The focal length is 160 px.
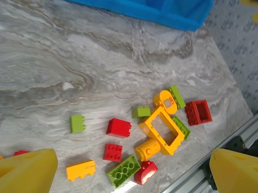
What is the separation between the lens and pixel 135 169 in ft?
1.067

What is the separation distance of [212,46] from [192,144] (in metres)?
0.398

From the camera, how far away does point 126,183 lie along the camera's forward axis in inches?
12.90

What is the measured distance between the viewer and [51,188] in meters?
0.274

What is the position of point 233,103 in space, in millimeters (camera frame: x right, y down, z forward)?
(370, 23, 558)

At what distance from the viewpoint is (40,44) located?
341 millimetres

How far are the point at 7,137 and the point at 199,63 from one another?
1.817 feet

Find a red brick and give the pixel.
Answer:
(20, 153)

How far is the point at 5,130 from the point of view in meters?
0.273

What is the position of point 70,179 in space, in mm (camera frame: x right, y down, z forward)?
(-98, 141, 269)

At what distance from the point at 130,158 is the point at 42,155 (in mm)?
281

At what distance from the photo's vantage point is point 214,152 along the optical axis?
0.288 feet

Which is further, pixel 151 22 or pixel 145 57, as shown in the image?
pixel 151 22

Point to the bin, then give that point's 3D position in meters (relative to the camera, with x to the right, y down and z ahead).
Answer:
(178, 19), at (0.148, -0.231, 0.479)

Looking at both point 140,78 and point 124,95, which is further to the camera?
point 140,78

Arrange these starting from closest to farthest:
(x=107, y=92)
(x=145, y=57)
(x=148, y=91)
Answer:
(x=107, y=92), (x=148, y=91), (x=145, y=57)

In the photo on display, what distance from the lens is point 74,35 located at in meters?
0.381

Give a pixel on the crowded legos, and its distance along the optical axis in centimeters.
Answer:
(118, 128), 32.5 centimeters

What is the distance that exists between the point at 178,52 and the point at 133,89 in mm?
225

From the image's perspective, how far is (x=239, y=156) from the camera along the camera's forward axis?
7.8 centimetres
